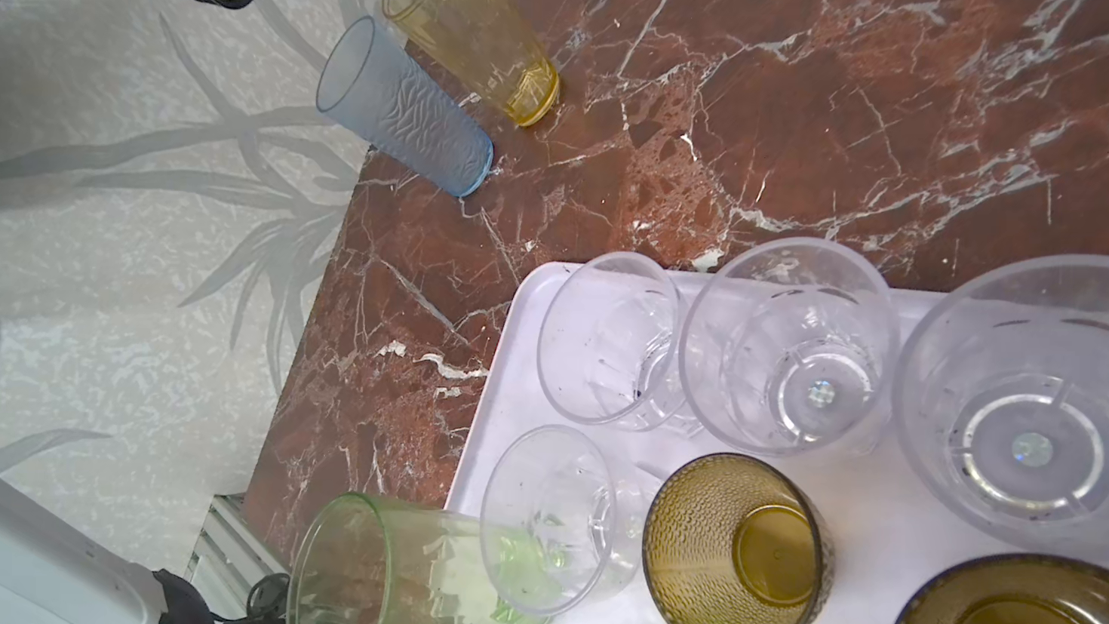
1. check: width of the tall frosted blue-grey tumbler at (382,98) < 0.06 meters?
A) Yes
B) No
B
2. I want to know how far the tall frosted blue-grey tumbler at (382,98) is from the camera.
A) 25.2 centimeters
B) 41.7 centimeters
B
